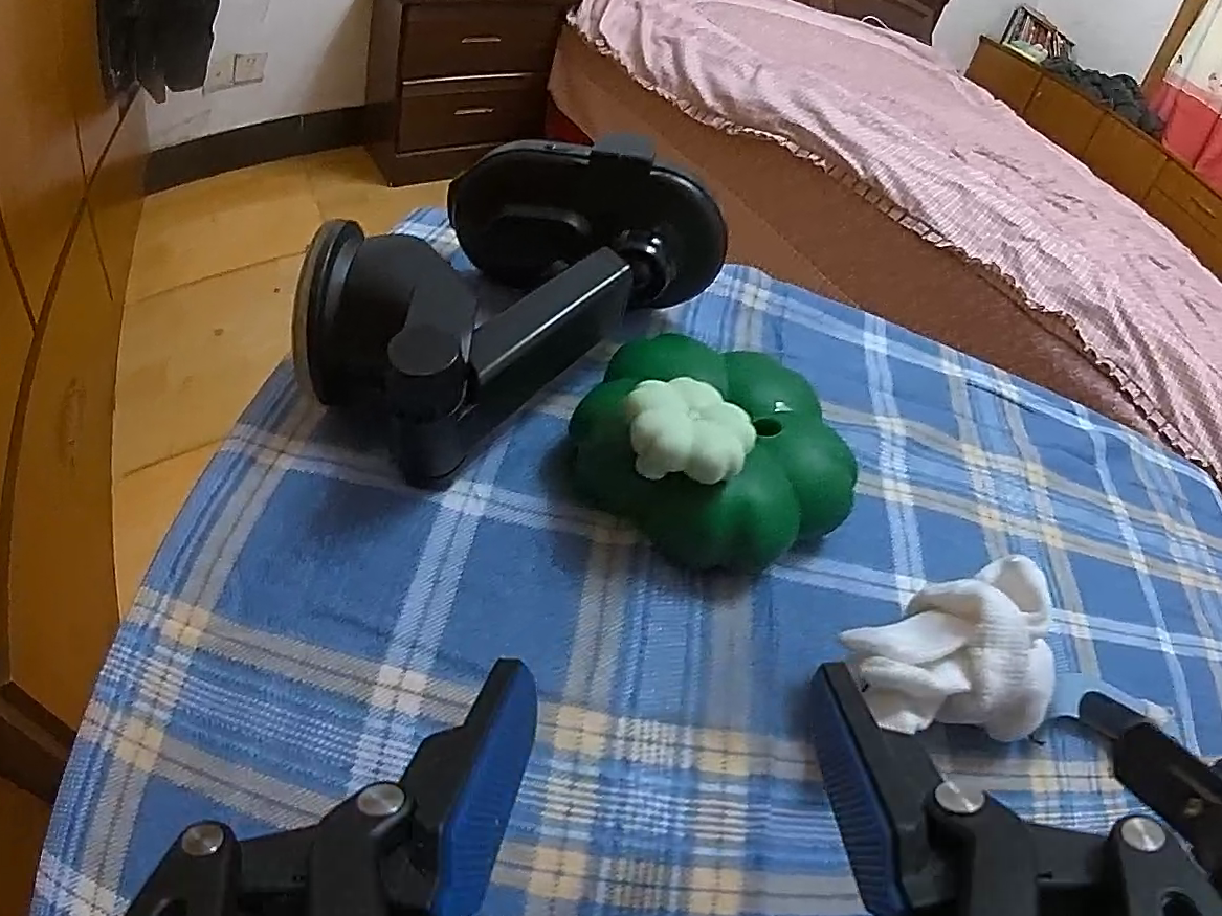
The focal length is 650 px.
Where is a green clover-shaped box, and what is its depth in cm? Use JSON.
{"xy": [795, 486], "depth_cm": 19.6}
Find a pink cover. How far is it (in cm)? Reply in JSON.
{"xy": [929, 174], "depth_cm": 84.3}
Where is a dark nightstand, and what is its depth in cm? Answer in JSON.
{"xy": [458, 61], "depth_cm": 115.4}
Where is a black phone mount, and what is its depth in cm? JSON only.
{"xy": [603, 230], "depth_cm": 22.6}
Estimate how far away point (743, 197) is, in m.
1.019
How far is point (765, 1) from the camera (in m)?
1.429
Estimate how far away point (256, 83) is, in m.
1.110
